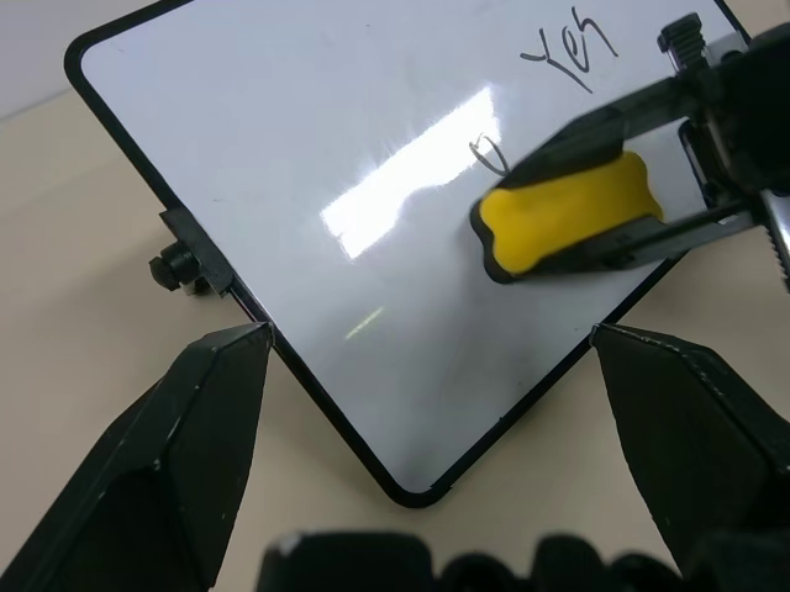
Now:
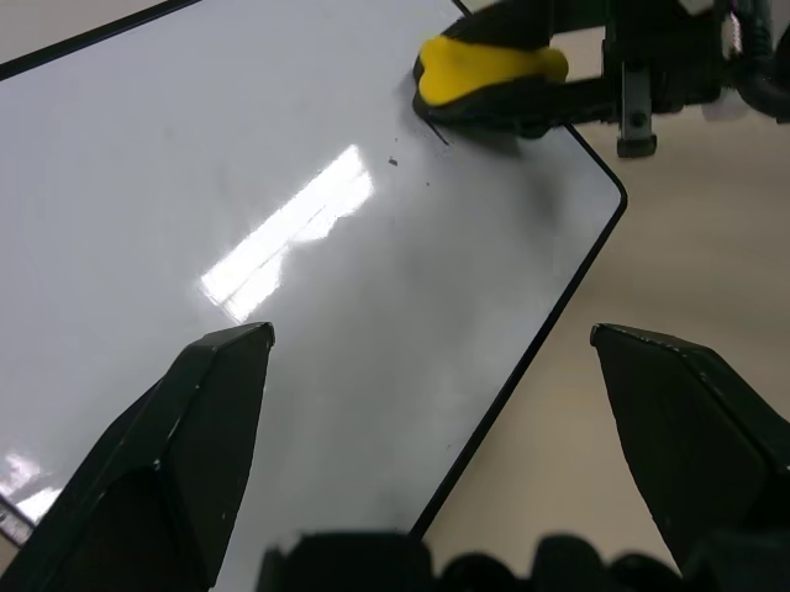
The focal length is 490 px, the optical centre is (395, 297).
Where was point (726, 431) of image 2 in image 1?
on the gripper
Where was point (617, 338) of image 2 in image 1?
on the gripper
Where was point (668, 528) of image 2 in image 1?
on the gripper
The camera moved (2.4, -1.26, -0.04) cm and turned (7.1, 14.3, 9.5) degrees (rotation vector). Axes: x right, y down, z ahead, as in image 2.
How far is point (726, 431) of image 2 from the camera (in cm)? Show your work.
Match in image 1: it moves with the camera, so can't triangulate
Depth by eye ≈ 6.4 cm
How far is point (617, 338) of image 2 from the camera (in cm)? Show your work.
Match in image 1: it moves with the camera, so can't triangulate
Depth by eye ≈ 9.7 cm
